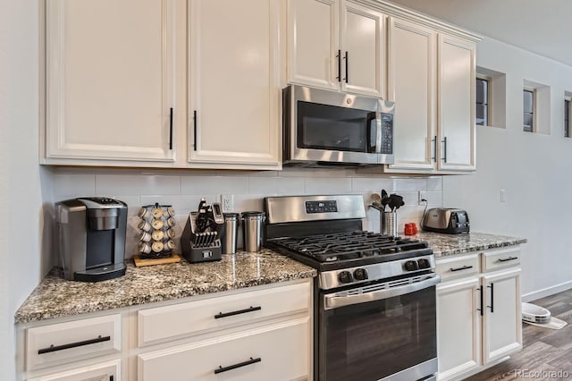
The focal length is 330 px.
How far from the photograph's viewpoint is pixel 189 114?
1.56m

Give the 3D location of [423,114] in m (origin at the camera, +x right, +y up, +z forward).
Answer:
(0.97, 0.53, 2.31)

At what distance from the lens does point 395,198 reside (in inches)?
92.4

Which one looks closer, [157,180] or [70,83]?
[70,83]

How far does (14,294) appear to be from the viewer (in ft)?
3.26

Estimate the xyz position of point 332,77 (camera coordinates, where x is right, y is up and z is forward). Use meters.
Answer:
(0.28, 0.67, 1.95)

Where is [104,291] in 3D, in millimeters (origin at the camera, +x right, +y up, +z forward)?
(-666, -368, 1198)

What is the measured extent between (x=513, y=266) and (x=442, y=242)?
0.57m

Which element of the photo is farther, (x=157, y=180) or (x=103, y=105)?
(x=157, y=180)

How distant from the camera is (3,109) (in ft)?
3.01

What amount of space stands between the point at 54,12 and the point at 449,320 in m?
2.50

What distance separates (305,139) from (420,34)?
125 cm

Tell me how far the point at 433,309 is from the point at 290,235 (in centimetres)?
92

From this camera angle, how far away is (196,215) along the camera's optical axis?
1.71 meters

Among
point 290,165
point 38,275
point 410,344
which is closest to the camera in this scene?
point 38,275

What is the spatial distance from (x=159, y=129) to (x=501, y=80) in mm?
3366

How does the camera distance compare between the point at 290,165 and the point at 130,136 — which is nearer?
the point at 130,136

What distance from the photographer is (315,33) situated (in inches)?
74.3

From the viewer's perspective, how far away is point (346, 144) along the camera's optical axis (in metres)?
1.96

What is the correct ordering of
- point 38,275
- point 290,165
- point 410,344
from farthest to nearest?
point 290,165
point 410,344
point 38,275

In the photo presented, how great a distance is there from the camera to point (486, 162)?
3172 millimetres

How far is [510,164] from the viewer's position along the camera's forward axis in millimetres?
3344

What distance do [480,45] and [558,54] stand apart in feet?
3.86
